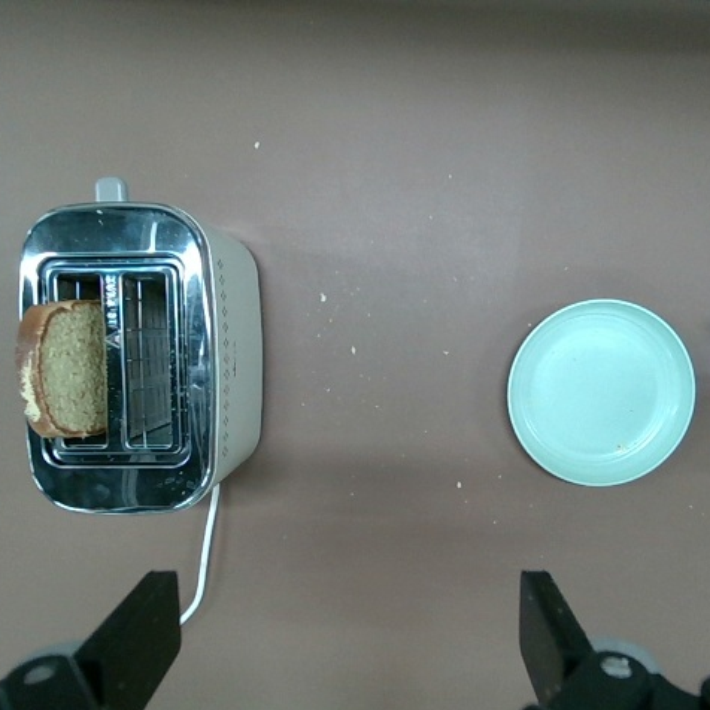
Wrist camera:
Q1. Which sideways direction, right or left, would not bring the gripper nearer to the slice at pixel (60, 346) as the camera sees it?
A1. right

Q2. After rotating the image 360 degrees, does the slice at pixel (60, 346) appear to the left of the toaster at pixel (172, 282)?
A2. yes

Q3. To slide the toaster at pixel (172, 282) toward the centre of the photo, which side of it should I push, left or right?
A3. left

